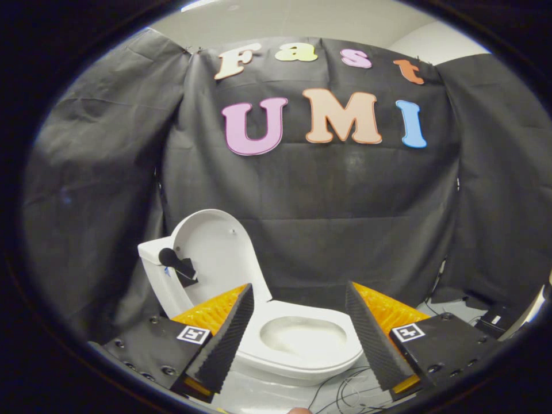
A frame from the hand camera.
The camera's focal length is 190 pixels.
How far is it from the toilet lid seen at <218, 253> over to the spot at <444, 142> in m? 1.167
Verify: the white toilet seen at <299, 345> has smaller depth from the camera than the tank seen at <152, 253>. No
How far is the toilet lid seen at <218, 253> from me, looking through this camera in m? 0.557
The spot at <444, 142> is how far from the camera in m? 0.611
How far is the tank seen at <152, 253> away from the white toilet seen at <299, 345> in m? 0.519
